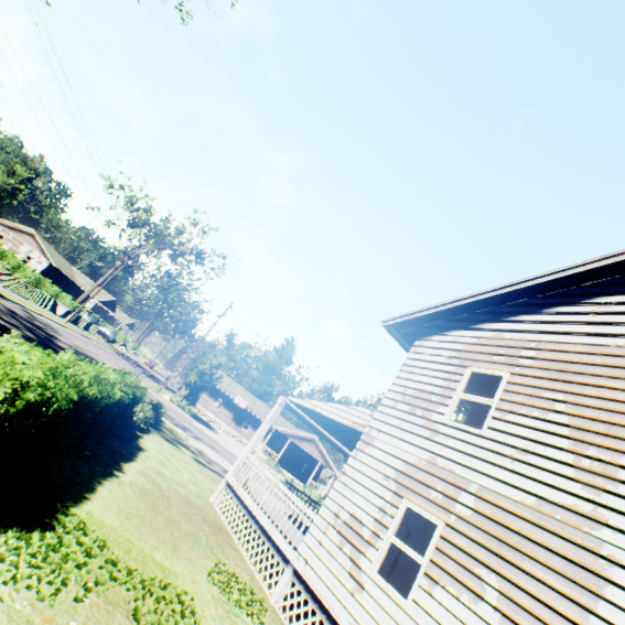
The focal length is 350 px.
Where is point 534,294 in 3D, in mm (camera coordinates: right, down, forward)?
(5604, -456, 9143)

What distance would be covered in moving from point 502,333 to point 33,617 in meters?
9.76

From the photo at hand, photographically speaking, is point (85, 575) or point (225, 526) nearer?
point (85, 575)

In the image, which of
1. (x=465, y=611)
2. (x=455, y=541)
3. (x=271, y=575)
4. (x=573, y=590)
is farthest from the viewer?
(x=271, y=575)

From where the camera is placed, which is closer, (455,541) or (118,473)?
(455,541)

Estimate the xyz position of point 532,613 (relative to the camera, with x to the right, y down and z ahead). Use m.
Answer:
(3.19, 4.37, 5.40)

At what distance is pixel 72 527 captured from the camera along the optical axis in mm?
5504

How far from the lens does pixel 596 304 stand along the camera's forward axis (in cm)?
791

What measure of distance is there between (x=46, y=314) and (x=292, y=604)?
105 feet

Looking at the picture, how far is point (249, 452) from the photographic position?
43.5ft

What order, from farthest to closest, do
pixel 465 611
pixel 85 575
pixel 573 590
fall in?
pixel 465 611, pixel 573 590, pixel 85 575

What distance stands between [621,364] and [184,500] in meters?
11.3

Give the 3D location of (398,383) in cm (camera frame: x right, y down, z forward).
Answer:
(246, 203, 1035)

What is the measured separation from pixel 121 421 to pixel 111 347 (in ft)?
149

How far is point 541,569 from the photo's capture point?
5653mm

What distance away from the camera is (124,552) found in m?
5.96

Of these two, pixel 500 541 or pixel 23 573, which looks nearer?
pixel 23 573

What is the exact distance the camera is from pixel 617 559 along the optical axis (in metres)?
5.19

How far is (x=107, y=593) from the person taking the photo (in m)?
4.81

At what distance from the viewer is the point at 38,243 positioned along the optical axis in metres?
51.6

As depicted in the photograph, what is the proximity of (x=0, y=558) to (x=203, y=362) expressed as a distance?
3399 centimetres

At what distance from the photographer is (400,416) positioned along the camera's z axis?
9479 millimetres

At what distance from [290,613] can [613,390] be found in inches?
315
